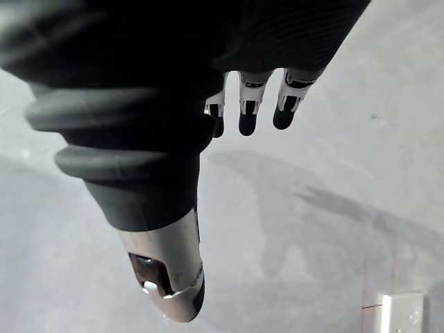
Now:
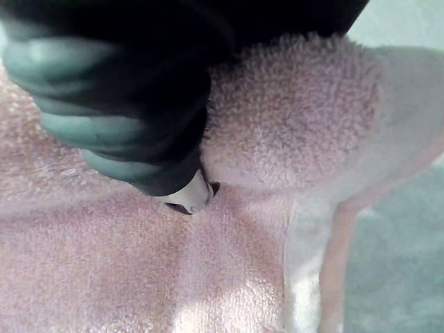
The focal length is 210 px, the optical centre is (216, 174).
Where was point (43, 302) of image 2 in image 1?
out of view
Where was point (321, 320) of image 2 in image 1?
out of view
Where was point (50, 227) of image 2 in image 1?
out of view
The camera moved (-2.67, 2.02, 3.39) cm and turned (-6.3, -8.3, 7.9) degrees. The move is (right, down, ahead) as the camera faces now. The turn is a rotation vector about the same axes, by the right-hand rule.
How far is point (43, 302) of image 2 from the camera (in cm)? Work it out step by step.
Match in image 1: out of view, so can't triangulate
Depth by eye: about 10.4 cm
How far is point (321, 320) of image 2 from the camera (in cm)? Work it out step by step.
Match in image 1: out of view, so can't triangulate
Depth by eye: about 13.5 cm
